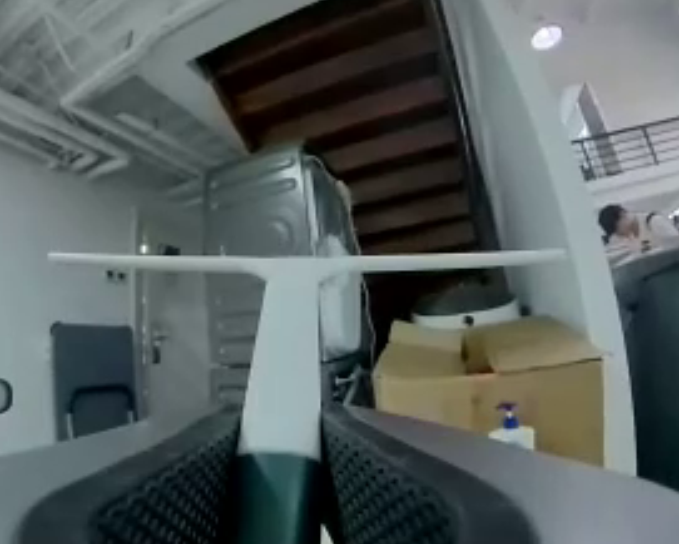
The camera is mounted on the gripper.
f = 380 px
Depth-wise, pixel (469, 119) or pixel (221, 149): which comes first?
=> Pixel (469, 119).
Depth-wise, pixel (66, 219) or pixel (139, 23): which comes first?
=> Pixel (139, 23).
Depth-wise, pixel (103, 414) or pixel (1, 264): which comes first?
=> Pixel (1, 264).
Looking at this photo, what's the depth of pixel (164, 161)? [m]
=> 2.50 m.
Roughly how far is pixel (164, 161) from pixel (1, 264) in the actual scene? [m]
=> 1.31 m.
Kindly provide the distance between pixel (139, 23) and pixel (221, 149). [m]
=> 1.16 m.
